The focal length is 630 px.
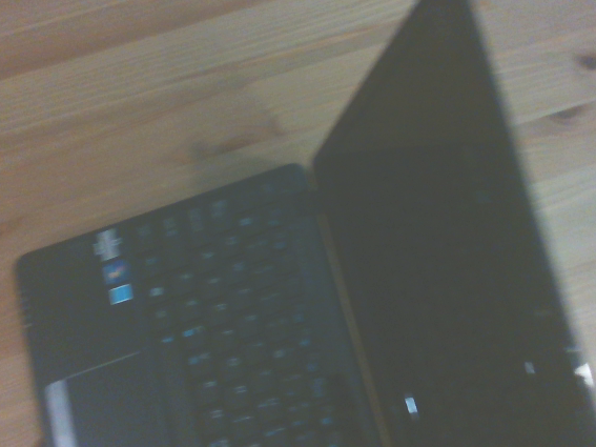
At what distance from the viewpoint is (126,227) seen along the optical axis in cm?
42.8

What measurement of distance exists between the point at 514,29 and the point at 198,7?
238mm

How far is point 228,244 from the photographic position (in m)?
0.429

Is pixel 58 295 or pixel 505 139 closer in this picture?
pixel 505 139

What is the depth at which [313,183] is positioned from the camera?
0.449 m

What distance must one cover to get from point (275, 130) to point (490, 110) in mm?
241

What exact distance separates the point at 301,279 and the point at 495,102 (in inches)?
8.64

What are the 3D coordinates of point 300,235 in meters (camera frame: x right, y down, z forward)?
(0.001, 0.008, 0.432)

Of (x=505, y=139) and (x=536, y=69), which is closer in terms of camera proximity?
(x=505, y=139)

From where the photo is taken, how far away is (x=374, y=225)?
37.0cm

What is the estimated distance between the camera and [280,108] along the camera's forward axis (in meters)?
0.466

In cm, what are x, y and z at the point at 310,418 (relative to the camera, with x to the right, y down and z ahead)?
(0.8, 12.3, 40.2)

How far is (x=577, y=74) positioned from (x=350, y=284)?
0.771ft

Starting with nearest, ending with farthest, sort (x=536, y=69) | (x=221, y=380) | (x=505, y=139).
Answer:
(x=505, y=139), (x=221, y=380), (x=536, y=69)

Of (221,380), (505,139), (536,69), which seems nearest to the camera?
(505,139)

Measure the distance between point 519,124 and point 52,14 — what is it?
354 millimetres

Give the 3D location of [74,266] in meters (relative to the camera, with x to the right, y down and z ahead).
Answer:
(-0.148, 0.029, 0.421)

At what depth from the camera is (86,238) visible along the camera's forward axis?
426 mm

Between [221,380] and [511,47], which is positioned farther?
[511,47]

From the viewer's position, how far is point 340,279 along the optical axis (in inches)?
16.80

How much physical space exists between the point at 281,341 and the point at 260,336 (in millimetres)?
14

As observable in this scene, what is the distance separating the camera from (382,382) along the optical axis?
1.315 ft

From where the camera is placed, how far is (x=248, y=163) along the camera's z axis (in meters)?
0.456
